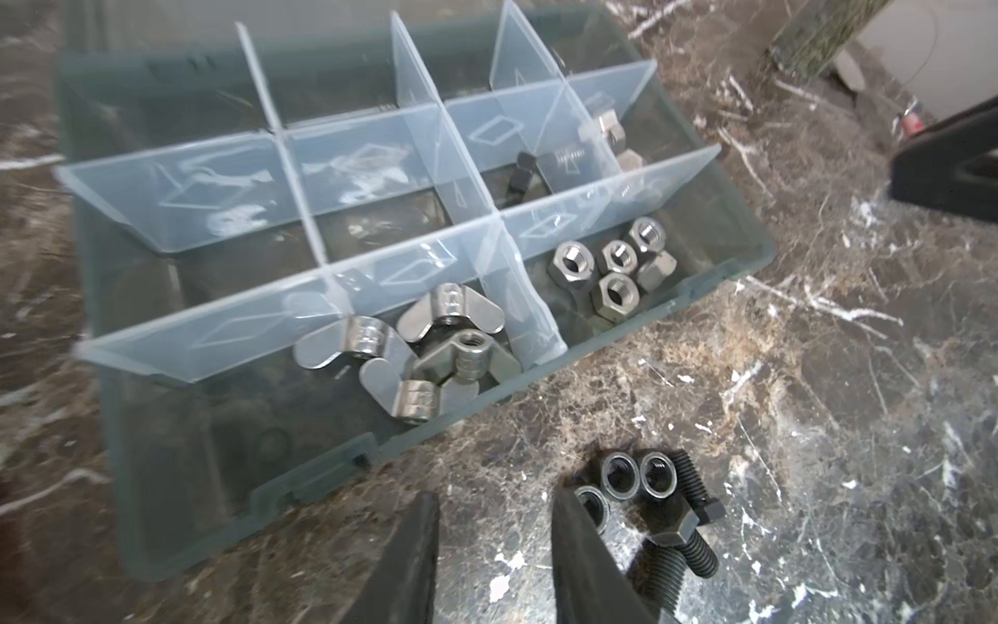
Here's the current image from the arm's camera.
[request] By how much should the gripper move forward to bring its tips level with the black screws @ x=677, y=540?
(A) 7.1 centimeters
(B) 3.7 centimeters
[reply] (B)
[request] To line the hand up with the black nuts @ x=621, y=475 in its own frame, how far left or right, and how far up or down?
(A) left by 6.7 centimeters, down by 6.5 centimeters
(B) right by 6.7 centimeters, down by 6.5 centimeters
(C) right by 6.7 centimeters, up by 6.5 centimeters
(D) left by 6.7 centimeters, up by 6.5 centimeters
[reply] (B)
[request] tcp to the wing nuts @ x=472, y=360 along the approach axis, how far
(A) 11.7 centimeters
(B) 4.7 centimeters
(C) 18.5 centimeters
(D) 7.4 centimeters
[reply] (D)
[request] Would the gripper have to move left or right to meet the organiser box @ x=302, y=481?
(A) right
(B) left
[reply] (B)
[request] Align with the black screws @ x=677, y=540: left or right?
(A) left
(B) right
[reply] (B)
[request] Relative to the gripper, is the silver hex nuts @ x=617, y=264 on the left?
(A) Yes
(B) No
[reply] (B)
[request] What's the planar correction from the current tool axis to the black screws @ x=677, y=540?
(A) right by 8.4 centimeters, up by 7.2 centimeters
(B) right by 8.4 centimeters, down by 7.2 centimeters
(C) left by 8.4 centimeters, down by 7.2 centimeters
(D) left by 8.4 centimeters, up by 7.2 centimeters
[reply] (B)
